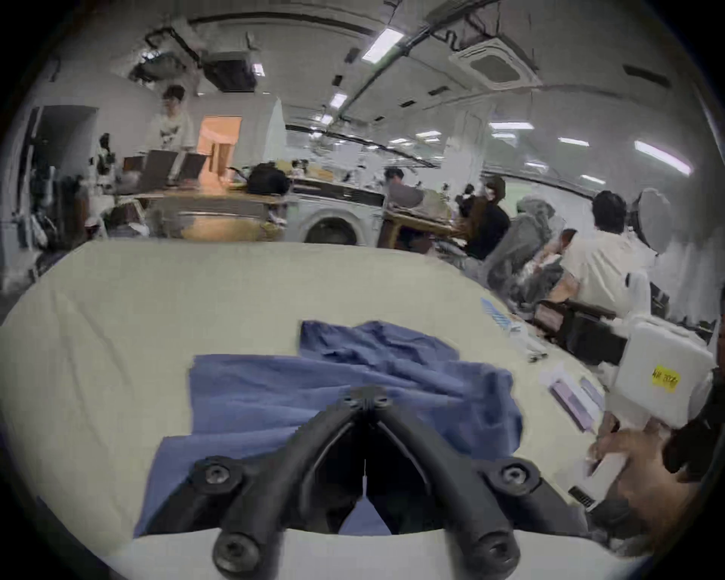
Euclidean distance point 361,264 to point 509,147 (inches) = 290.0
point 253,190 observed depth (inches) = 37.0
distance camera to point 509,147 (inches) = 182.8
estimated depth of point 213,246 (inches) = 26.7
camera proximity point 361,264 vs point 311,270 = point 311,270
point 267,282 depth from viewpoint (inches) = 21.0
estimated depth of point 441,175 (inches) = 228.1
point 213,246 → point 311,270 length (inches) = 16.3
